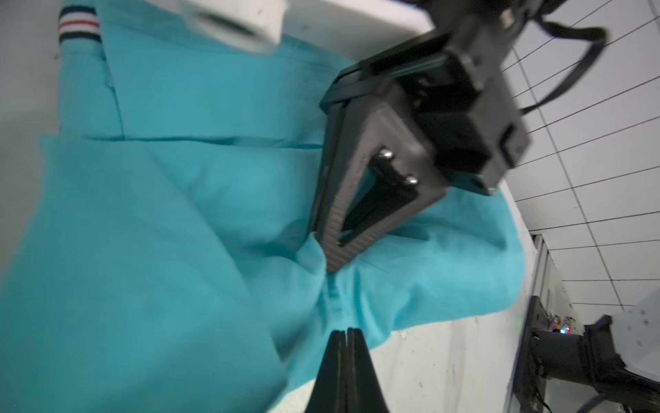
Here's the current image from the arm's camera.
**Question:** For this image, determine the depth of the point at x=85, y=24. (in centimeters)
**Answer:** ~10.6 cm.

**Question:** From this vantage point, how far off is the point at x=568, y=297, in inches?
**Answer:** ~23.0 in.

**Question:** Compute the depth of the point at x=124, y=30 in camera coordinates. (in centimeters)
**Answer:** ~11.0 cm.

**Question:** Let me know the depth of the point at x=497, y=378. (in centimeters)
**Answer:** ~31.3 cm.

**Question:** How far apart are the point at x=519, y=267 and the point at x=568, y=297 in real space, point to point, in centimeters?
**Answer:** ~67.4 cm.

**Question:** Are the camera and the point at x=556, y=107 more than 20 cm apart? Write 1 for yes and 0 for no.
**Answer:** 1

